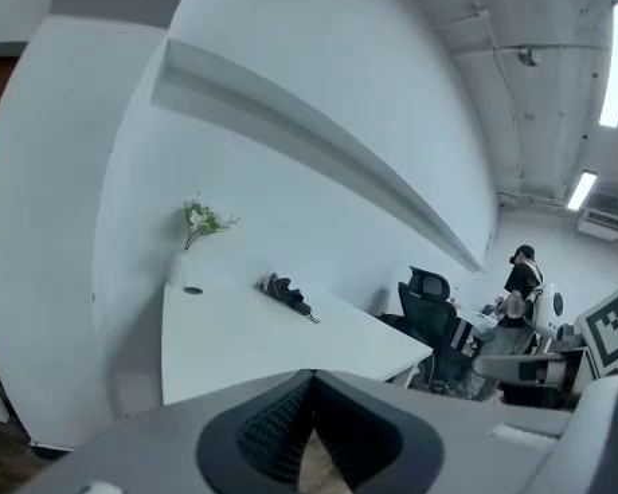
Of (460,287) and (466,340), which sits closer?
(466,340)

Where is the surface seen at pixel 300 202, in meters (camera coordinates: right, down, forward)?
(-0.038, -0.199, 0.888)

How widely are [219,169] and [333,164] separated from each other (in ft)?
1.749

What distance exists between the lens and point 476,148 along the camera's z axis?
1879mm

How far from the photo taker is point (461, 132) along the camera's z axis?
1.537 metres

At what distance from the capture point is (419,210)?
1459mm

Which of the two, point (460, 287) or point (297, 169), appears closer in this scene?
point (297, 169)

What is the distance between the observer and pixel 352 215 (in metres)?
1.089

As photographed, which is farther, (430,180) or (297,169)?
(430,180)

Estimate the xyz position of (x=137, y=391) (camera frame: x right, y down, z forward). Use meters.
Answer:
(-0.698, 0.561, 0.545)

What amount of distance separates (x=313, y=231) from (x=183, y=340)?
0.721m

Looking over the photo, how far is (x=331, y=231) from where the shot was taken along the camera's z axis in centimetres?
101.7

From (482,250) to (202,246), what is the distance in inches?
153.34

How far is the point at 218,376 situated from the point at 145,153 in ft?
2.246

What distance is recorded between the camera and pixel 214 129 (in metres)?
0.639

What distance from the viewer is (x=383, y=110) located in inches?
34.36

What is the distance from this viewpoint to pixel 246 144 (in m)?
0.713

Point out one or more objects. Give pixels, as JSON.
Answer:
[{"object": "person", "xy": [524, 279]}]
